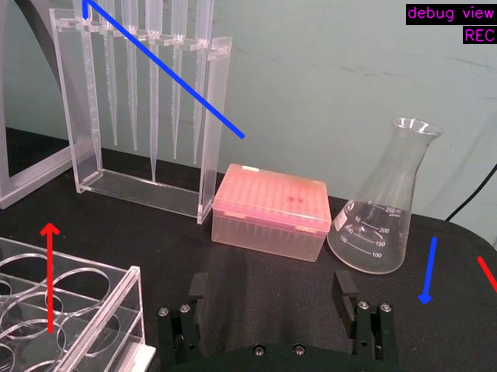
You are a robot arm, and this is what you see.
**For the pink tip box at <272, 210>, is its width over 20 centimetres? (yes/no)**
no

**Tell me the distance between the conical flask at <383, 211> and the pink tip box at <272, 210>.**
10.5 centimetres

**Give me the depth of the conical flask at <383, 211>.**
29.1 centimetres

